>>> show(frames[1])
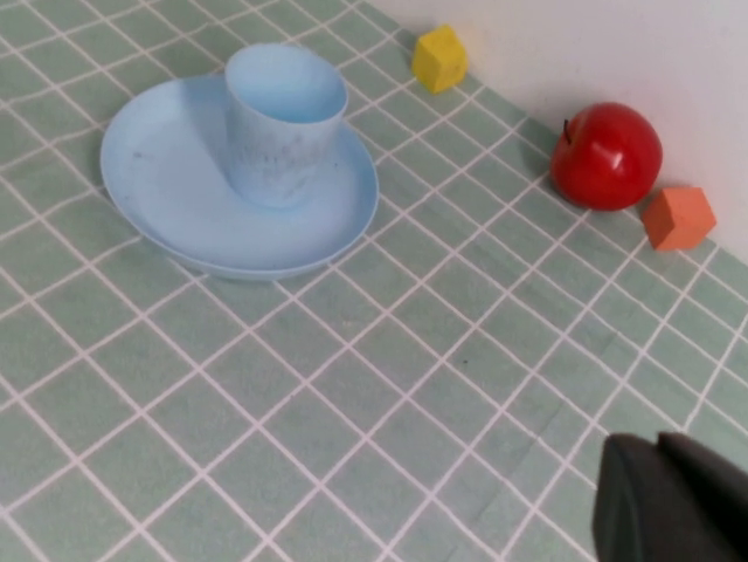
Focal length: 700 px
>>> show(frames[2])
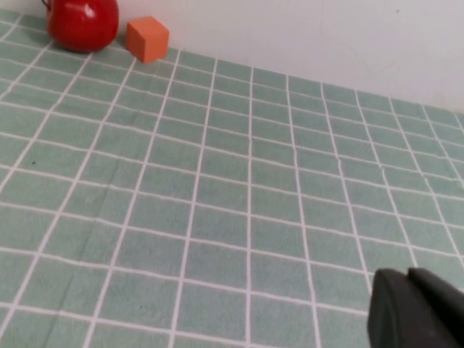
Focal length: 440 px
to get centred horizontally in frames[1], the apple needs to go left.
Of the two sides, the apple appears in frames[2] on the left.
